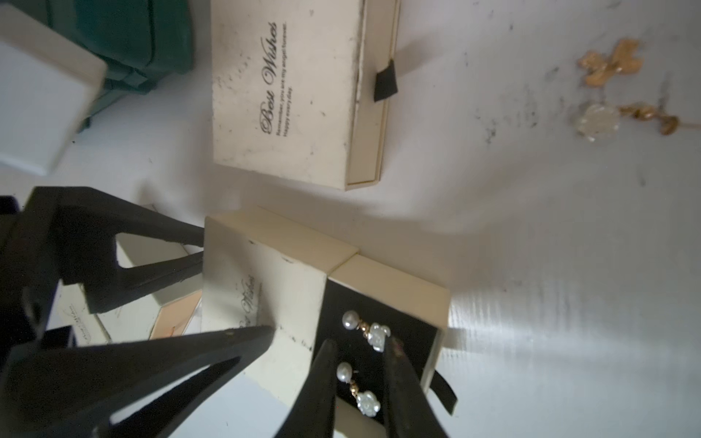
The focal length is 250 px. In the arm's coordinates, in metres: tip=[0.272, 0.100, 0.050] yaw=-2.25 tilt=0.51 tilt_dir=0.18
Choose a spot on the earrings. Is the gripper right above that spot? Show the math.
Earrings: at (345, 372)
Spot straight below the gripper: (362, 342)
Offset right in the picture ≈ -0.006 m
Offset up in the picture ≈ -0.014 m
Picture right, in the arm's axes = (cos(yaw), sin(yaw)) = (cos(-2.25), sin(-2.25)) = (-0.628, -0.778)
Picture up, in the arm's axes = (-sin(yaw), cos(yaw)) = (0.778, -0.628)
Move = offset right * picture right + offset up * picture up = -0.006 * (-0.628, -0.778) + (-0.014) * (0.778, -0.628) = (-0.007, 0.013) m
Goal = tip + move = (0.272, 0.100) + (-0.007, 0.013) = (0.265, 0.113) m
Length of the move = sqrt((-0.007)^2 + 0.013^2) = 0.015 m
Lined up (within 0.02 m)? 0.015 < 0.02, so yes
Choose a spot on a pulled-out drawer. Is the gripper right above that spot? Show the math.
Pulled-out drawer: at (402, 292)
Spot straight below the gripper: (362, 342)
Offset right in the picture ≈ 0.013 m
Offset up in the picture ≈ 0.017 m
Picture right, in the arm's axes = (cos(yaw), sin(yaw)) = (cos(-2.25), sin(-2.25)) = (-0.628, -0.778)
Picture up, in the arm's axes = (-sin(yaw), cos(yaw)) = (0.778, -0.628)
Move = offset right * picture right + offset up * picture up = 0.013 * (-0.628, -0.778) + 0.017 * (0.778, -0.628) = (0.005, -0.021) m
Goal = tip + move = (0.272, 0.100) + (0.005, -0.021) = (0.277, 0.079) m
Length of the move = sqrt(0.005^2 + (-0.021)^2) = 0.022 m
Lined up (within 0.02 m)? 0.022 >= 0.02, so no
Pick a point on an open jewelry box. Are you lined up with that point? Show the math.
Open jewelry box: at (265, 299)
Spot straight below the gripper: (362, 342)
Offset right in the picture ≈ -0.052 m
Offset up in the picture ≈ 0.007 m
Picture right, in the arm's axes = (cos(yaw), sin(yaw)) = (cos(-2.25), sin(-2.25)) = (-0.628, -0.778)
Picture up, in the arm's axes = (-sin(yaw), cos(yaw)) = (0.778, -0.628)
Move = offset right * picture right + offset up * picture up = -0.052 * (-0.628, -0.778) + 0.007 * (0.778, -0.628) = (0.038, 0.036) m
Goal = tip + move = (0.272, 0.100) + (0.038, 0.036) = (0.310, 0.136) m
Length of the move = sqrt(0.038^2 + 0.036^2) = 0.052 m
Lined up (within 0.02 m)? 0.052 >= 0.02, so no
